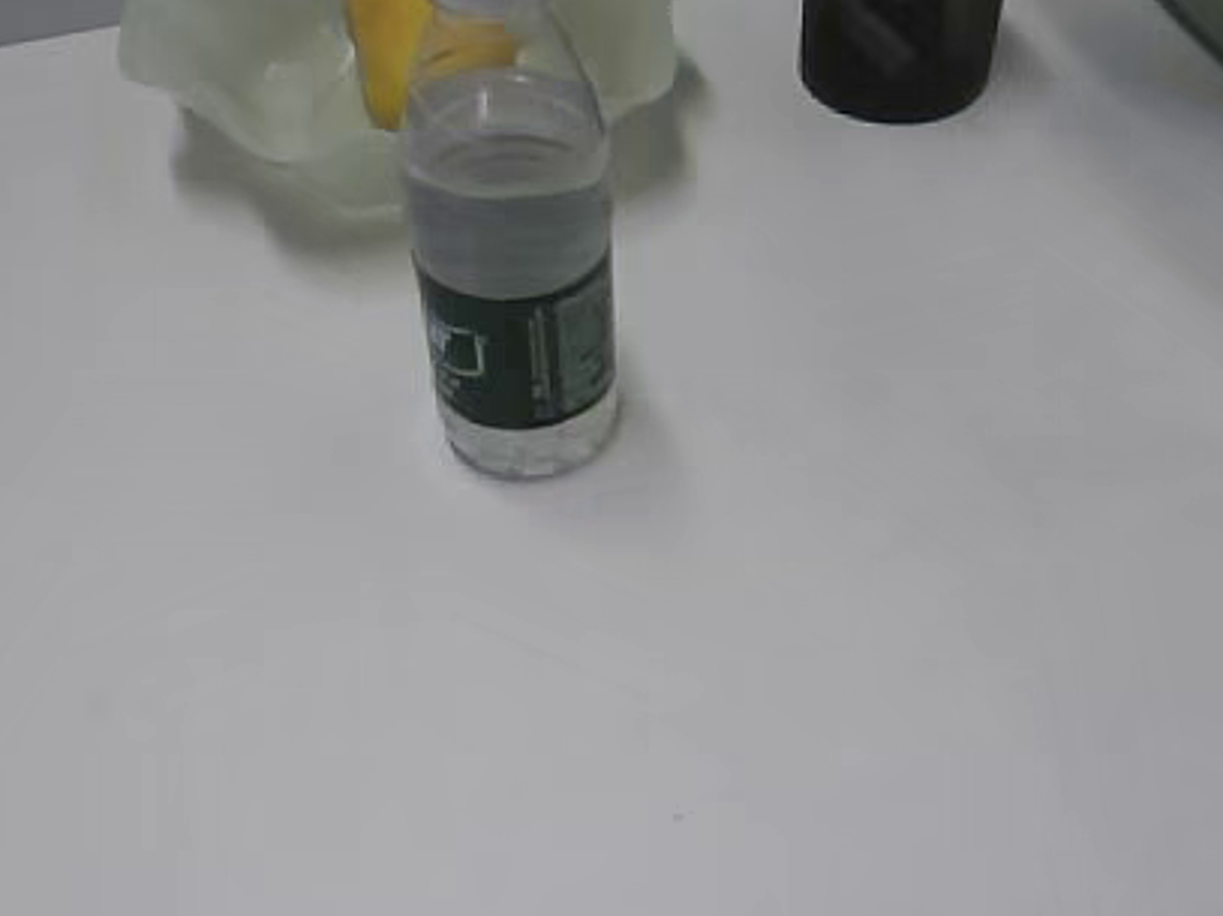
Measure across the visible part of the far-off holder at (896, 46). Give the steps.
True size ≈ 7.5 cm
Edges: (800, 55), (993, 55)
Size in pixels = 993 - 800 = 193 px
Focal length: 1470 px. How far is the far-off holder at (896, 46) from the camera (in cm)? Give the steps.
Distance from the camera = focal length * true size / size in pixels = 1470 * 7.5 / 193 = 57.1 cm
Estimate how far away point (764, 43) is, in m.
0.621
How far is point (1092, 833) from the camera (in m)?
0.394
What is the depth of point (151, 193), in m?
0.562
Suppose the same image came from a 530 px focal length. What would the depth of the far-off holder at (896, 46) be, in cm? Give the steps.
Distance from the camera = focal length * true size / size in pixels = 530 * 7.5 / 193 = 20.6 cm
